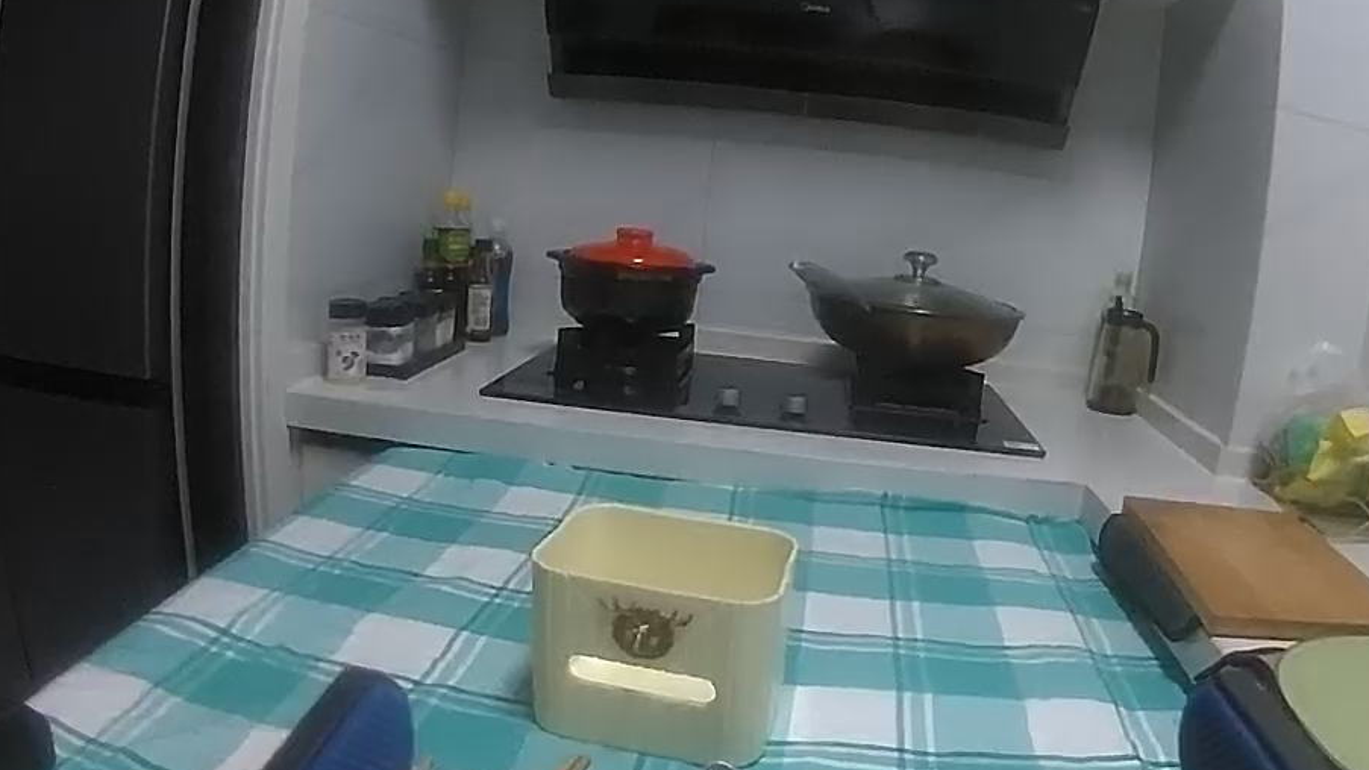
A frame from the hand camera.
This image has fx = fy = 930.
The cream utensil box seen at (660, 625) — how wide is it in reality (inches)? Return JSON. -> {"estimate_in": 6.3}
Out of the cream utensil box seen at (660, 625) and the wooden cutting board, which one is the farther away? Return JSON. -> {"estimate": "wooden cutting board"}
